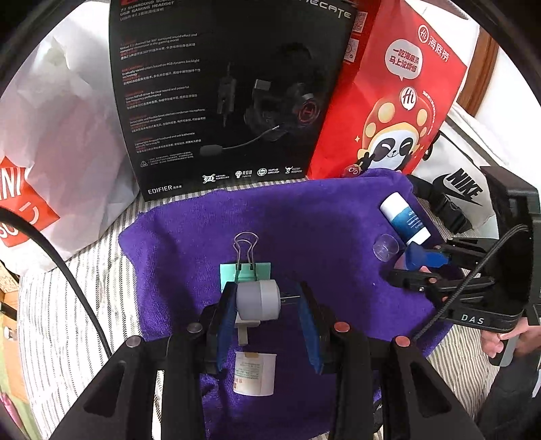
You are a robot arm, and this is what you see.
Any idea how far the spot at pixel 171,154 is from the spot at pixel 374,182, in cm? 24.3 cm
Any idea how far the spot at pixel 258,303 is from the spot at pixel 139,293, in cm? 9.3 cm
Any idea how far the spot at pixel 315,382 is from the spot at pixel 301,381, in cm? 1.2 cm
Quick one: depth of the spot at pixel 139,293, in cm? 12.7 cm
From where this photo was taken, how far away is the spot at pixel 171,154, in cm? 17.6 cm
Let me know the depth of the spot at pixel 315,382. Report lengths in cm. 13.2 cm
